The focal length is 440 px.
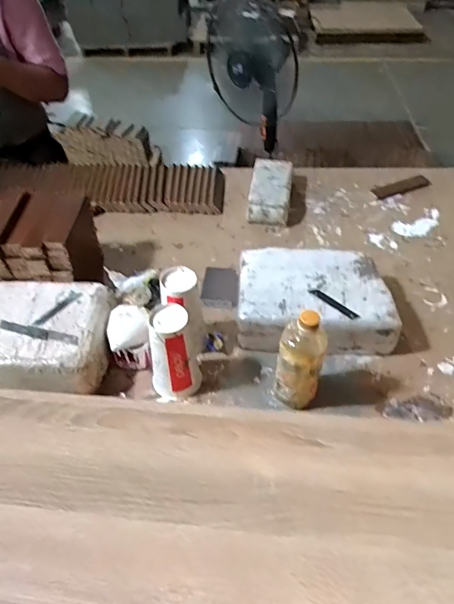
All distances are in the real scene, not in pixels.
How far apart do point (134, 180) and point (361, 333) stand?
74.9cm

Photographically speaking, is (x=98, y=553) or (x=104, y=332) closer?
(x=98, y=553)

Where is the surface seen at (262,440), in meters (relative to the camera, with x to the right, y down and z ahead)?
(0.035, 0.141, 0.441)

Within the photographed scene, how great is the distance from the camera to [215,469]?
0.42 metres

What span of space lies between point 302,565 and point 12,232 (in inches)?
30.29

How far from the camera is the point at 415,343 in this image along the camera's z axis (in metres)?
0.84

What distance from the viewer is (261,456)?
42.7 cm

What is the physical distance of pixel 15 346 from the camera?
75.1cm

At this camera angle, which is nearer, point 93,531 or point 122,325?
point 93,531

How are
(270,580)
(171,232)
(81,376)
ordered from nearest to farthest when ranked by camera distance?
(270,580) < (81,376) < (171,232)

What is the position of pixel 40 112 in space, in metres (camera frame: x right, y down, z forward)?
(-0.566, -0.575, 1.321)

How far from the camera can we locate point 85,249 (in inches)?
38.21

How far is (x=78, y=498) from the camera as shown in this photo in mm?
408

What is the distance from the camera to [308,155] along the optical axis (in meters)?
2.54

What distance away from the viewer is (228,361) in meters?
0.84

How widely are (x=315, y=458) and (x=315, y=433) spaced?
30 millimetres

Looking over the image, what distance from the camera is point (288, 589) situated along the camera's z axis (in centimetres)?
34.5

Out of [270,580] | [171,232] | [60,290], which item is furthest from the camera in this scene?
[171,232]

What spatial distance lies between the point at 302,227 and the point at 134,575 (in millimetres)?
908

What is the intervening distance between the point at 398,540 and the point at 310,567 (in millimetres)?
80

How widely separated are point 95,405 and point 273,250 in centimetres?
54.9

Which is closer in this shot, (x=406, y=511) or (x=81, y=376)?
(x=406, y=511)

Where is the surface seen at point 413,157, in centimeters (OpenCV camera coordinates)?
(104.8, -81.5, 244.8)
